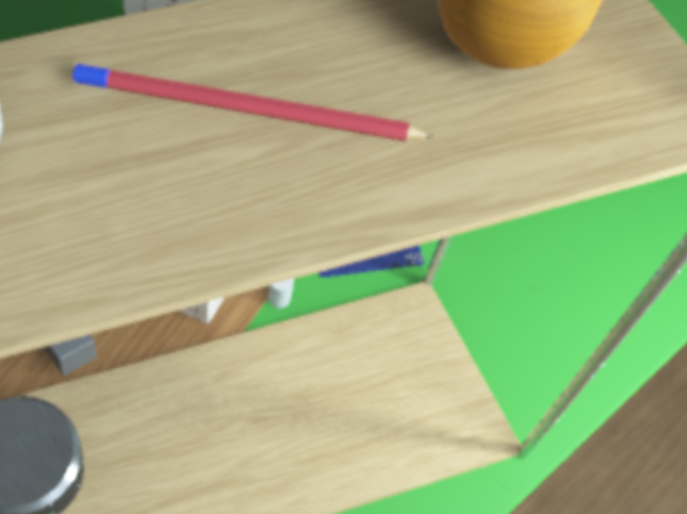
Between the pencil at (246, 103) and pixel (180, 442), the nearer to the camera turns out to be the pencil at (246, 103).
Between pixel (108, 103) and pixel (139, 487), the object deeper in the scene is pixel (139, 487).
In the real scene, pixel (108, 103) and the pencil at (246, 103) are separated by 0.057 m, point to point.
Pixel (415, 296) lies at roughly 0.712 m from the camera.
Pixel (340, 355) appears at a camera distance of 0.670 m.
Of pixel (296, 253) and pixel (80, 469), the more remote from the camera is pixel (80, 469).
